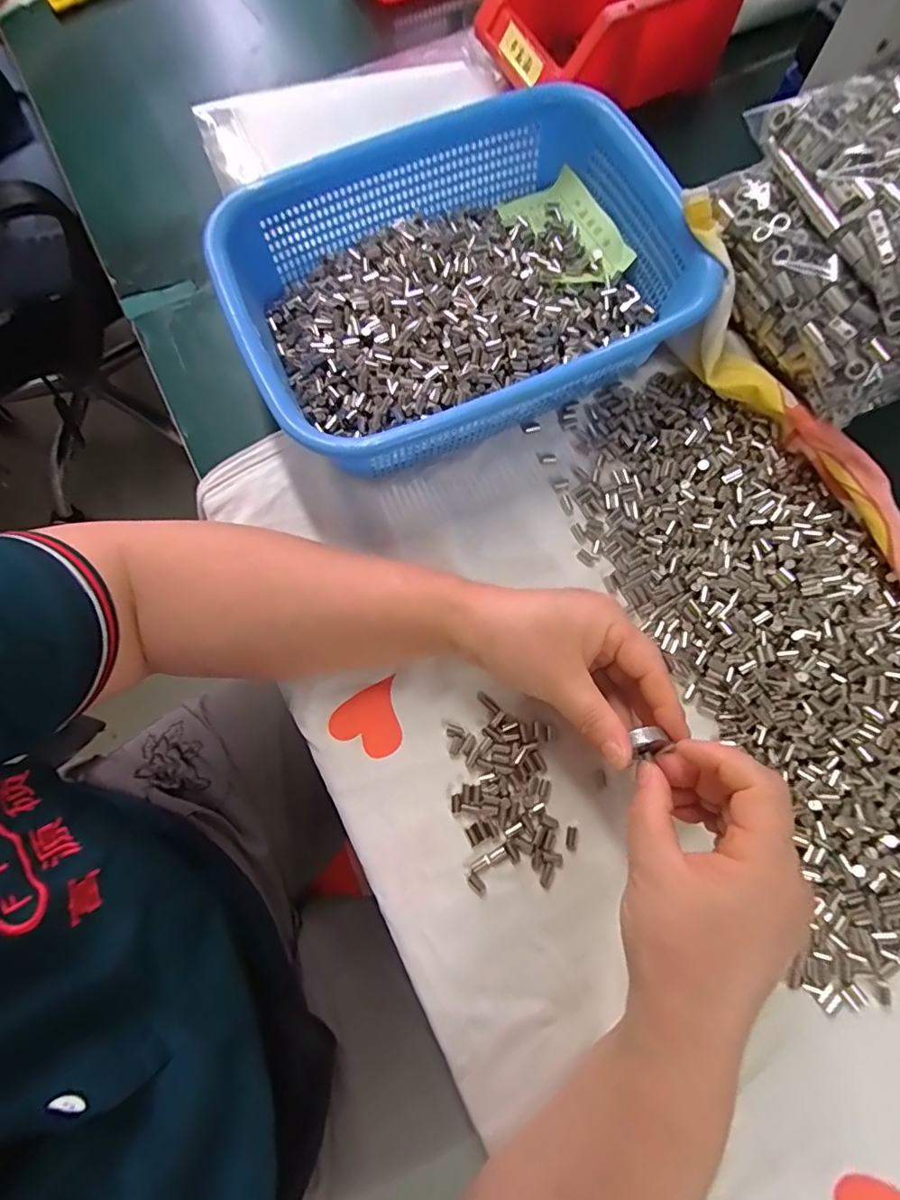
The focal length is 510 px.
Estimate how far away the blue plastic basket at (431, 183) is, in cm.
33.8
